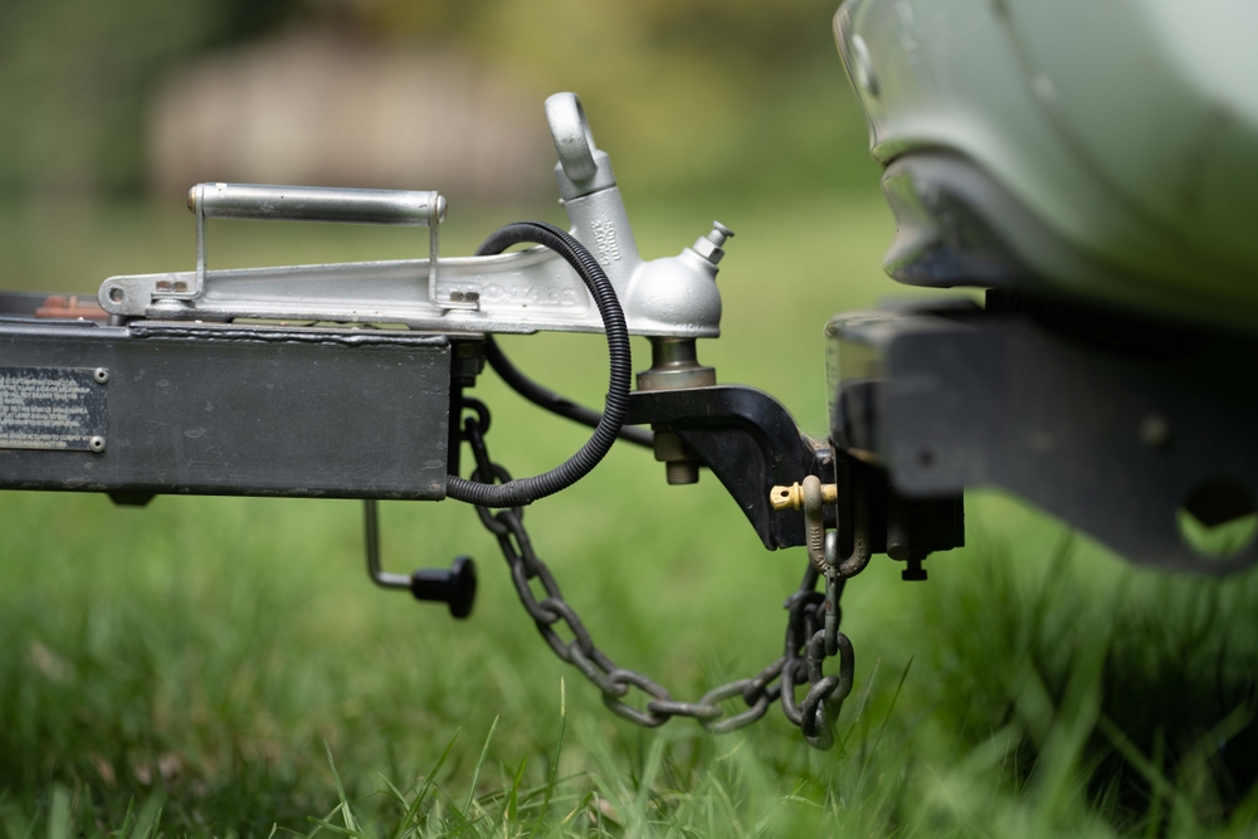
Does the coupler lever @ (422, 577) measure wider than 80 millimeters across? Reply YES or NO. NO
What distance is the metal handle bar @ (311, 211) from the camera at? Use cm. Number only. 103.5
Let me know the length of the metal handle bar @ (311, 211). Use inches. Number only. 5.8
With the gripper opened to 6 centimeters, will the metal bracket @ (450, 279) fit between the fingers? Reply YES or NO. NO
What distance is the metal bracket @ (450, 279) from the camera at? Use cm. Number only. 105.6
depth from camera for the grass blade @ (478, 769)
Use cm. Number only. 105.7
